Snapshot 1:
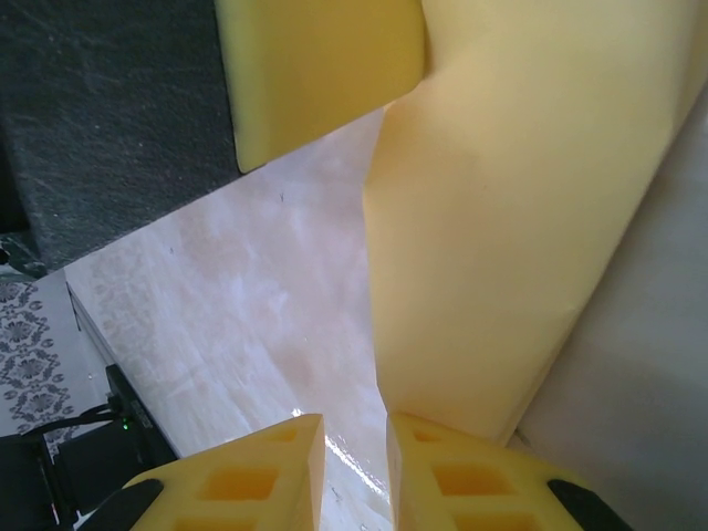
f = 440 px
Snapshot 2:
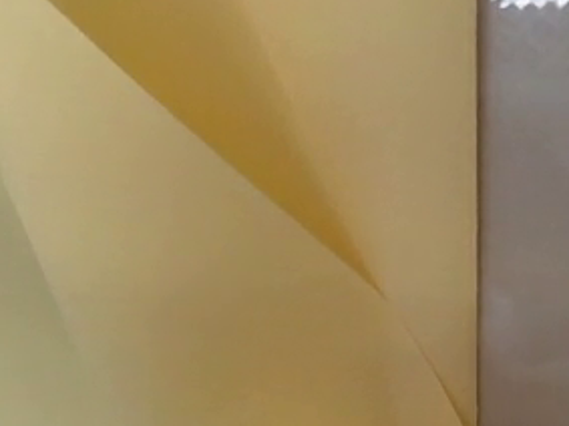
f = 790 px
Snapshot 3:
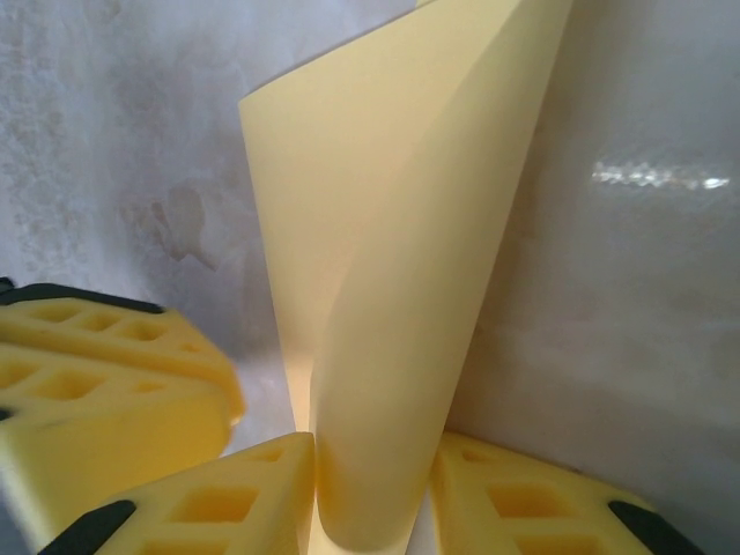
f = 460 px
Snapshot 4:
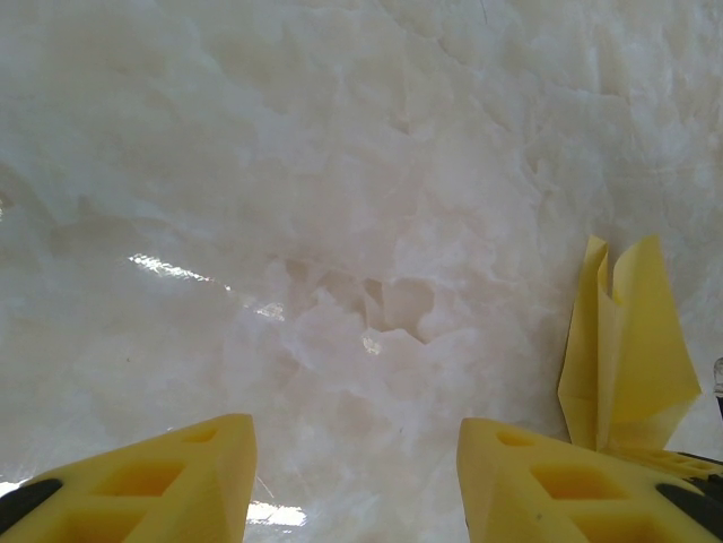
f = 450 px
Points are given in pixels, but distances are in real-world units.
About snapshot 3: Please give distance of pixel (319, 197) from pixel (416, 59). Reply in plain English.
It's about 3.5 cm.
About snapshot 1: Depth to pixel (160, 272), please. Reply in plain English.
I'd say 24.2 cm.
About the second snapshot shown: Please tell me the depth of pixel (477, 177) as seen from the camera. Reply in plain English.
Somewhere near 7.7 cm.
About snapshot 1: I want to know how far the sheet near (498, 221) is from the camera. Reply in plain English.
It's about 7.3 cm away.
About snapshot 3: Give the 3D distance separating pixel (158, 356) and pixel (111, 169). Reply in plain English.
12.1 cm
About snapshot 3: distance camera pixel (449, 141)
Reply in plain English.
6.7 cm from the camera.
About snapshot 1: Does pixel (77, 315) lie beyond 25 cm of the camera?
yep
